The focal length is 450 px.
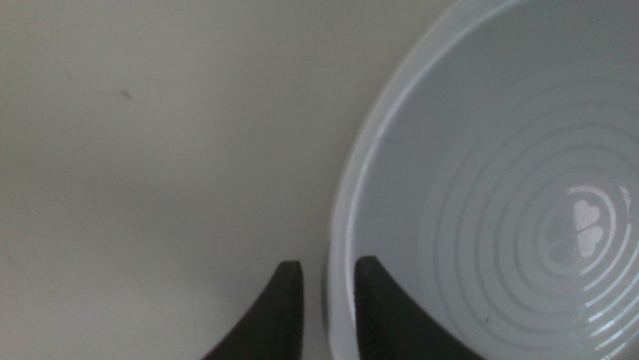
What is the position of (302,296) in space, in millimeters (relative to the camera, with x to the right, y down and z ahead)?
(-4, 28, 108)

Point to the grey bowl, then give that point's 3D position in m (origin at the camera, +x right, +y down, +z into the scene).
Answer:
(499, 200), at (0.063, 0.007, 0.159)

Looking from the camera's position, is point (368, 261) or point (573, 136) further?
point (573, 136)

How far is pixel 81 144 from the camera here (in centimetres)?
11.7

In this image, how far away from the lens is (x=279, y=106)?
124mm

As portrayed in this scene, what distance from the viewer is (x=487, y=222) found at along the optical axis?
159 mm

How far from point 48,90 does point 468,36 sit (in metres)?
0.120

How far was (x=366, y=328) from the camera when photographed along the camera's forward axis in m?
0.099

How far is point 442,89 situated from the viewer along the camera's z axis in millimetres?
147

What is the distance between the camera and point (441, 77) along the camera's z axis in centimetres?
14.5

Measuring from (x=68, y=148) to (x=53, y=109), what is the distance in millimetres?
10

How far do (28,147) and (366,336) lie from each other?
9.5cm

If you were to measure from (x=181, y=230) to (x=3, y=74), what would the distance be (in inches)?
2.26

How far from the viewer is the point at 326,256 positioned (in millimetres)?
141

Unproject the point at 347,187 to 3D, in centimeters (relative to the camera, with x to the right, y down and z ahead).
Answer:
(0.9, 0.2, 14.4)

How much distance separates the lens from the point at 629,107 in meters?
0.166

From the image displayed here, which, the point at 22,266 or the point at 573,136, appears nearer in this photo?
the point at 22,266

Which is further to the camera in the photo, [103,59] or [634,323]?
[634,323]
